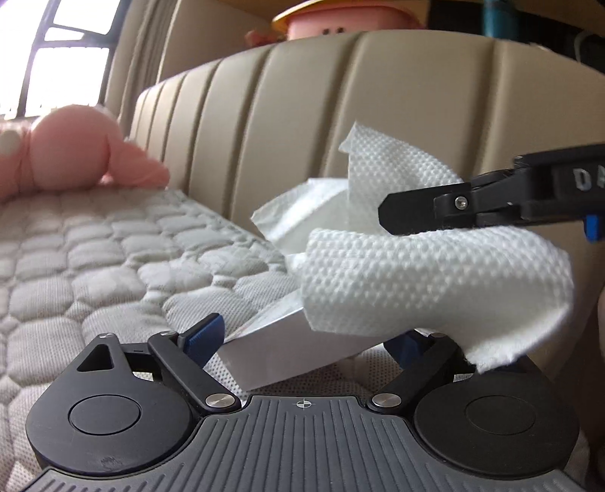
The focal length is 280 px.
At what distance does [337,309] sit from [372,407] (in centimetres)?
3.4

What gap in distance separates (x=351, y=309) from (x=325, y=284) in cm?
1.1

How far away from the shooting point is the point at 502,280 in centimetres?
6.7

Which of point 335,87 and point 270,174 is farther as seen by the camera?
point 270,174

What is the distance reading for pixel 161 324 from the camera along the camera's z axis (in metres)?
0.190

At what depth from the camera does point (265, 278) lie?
0.286m

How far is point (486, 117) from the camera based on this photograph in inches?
8.43

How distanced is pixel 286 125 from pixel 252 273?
226mm

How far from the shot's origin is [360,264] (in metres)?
0.085

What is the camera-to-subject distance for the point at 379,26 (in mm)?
402

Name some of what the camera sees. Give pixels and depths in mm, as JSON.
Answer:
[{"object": "container", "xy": [280, 360], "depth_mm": 117}, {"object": "white paper towel", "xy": [416, 280], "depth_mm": 78}, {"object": "beige padded headboard", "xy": [340, 113], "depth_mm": 327}, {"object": "quilted grey mattress", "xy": [76, 265], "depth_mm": 225}]

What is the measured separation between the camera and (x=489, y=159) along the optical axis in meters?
0.220

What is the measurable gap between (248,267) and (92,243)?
0.199 meters

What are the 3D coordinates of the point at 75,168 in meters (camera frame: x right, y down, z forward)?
(-0.466, -0.164, 0.424)

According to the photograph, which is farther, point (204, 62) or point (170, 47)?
point (204, 62)

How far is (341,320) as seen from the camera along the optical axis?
0.087 metres

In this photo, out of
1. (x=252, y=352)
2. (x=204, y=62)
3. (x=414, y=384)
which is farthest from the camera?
(x=204, y=62)

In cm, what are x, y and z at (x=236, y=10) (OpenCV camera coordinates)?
(-33.9, -120.2, 102.4)
